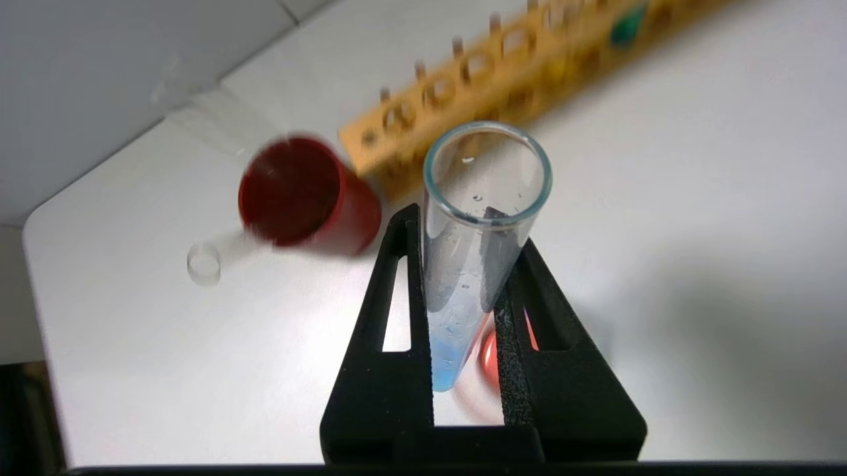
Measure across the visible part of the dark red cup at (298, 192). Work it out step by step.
True size ≈ 10.1 cm
Edges: (240, 185), (379, 202)
Size in the image = √((379 - 240)² + (202 - 185)²) = 140 px
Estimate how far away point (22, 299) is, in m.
0.596
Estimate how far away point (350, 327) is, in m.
0.355
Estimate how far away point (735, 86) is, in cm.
30.6
